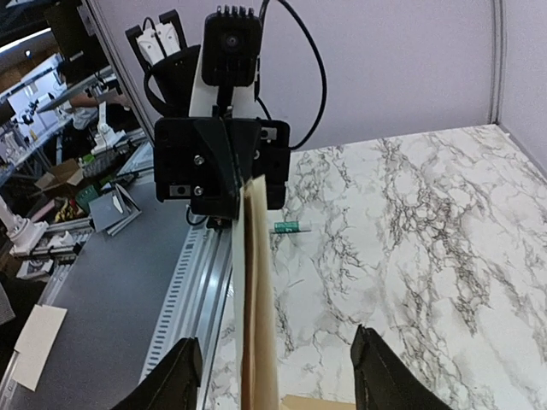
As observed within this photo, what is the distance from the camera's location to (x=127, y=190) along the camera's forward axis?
0.915 metres

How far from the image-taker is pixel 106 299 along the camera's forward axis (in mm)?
561

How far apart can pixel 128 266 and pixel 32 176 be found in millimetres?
3049

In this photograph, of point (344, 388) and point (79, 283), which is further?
point (79, 283)

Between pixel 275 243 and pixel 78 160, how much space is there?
2.919 meters

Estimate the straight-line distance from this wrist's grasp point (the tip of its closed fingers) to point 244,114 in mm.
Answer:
171

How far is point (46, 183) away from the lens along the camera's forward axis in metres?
2.466

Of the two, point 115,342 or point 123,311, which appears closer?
point 115,342

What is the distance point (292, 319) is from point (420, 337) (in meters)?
0.194

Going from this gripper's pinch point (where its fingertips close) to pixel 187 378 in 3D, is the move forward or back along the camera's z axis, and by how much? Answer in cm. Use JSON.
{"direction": "back", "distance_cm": 1.9}

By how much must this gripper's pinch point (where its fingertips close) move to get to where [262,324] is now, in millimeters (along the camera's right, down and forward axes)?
(-3, -8, 8)

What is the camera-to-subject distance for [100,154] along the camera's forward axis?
1.339 metres

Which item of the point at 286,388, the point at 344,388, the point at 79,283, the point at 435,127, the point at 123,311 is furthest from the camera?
the point at 435,127

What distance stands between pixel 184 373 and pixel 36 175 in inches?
144.04

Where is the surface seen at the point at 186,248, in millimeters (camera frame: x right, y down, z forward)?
(-172, 98, 616)

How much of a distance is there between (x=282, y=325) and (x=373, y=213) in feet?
0.892

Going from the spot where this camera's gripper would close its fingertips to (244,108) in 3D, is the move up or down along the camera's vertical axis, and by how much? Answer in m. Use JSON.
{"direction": "up", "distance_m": 0.123}

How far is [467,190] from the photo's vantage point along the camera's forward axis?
509 millimetres

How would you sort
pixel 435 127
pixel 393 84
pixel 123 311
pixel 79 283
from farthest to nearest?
pixel 435 127
pixel 393 84
pixel 79 283
pixel 123 311

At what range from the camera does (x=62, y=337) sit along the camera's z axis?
19.70 inches

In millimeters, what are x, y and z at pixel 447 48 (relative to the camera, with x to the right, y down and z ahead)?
(470, -403, 595)

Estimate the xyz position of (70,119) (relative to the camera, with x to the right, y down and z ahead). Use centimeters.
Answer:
(-238.6, -102.5, 295.2)

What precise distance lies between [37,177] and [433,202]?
3628mm

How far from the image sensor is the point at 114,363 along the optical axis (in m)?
0.433

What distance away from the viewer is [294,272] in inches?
19.48

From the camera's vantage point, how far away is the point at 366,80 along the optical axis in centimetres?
69.3

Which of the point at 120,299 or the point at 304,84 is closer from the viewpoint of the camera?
the point at 120,299
